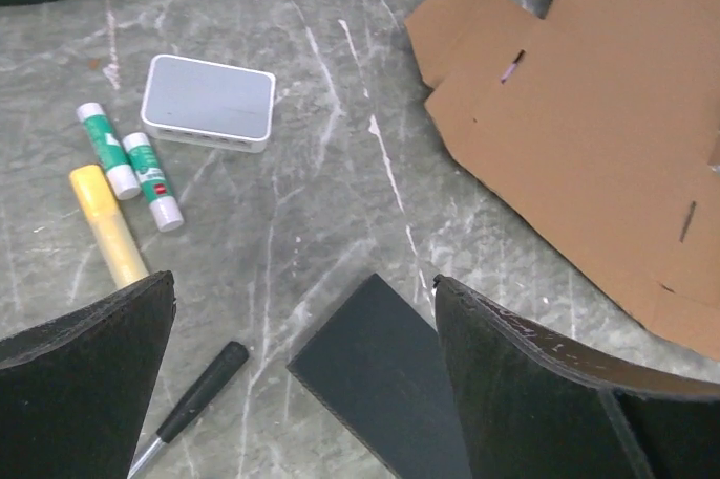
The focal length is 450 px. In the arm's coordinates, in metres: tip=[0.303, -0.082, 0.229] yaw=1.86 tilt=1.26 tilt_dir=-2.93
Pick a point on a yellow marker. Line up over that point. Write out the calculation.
Yellow marker: pixel (98, 201)
Where the gripper would land: (246, 348)
Gap right in the image ~ -0.118 m
Gap up in the image ~ 0.101 m
Image right, in the arm's axes = (cos(yaw), sin(yaw)) = (cos(1.86), sin(1.86)) = (-0.285, 0.958)
Image up, in the arm's axes = (-sin(yaw), cos(yaw)) = (-0.958, -0.285)
Move = gap right * image right + gap up * image up = -0.118 * (-0.285, 0.958) + 0.101 * (-0.958, -0.285) = (-0.063, -0.142) m
Goal = tip + move = (0.303, -0.082) + (-0.063, -0.142) = (0.240, -0.224) m
Length of the move = sqrt((-0.063)**2 + (-0.142)**2) = 0.155 m
Lined up before the move (within 0.02 m)? 0.155 >= 0.02, so no
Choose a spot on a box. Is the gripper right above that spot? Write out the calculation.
Box: pixel (206, 99)
Where the gripper would land: (246, 348)
Gap right in the image ~ -0.049 m
Gap up in the image ~ 0.198 m
Image right, in the arm's axes = (cos(yaw), sin(yaw)) = (cos(1.86), sin(1.86)) = (-0.285, 0.958)
Image up, in the arm's axes = (-sin(yaw), cos(yaw)) = (-0.958, -0.285)
Move = gap right * image right + gap up * image up = -0.049 * (-0.285, 0.958) + 0.198 * (-0.958, -0.285) = (-0.176, -0.103) m
Goal = tip + move = (0.303, -0.082) + (-0.176, -0.103) = (0.127, -0.185) m
Length of the move = sqrt((-0.176)**2 + (-0.103)**2) = 0.204 m
Lined up (within 0.02 m)? 0.204 >= 0.02, so no
